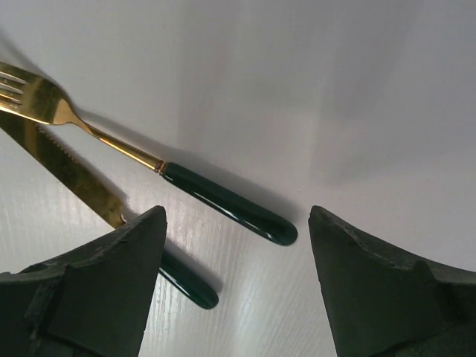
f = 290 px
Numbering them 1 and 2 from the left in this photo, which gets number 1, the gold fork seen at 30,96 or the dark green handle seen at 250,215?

the gold fork

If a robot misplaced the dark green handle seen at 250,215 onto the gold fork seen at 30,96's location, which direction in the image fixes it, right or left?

right

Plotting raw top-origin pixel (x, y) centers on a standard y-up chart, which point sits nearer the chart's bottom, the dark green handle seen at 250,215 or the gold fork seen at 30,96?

the gold fork

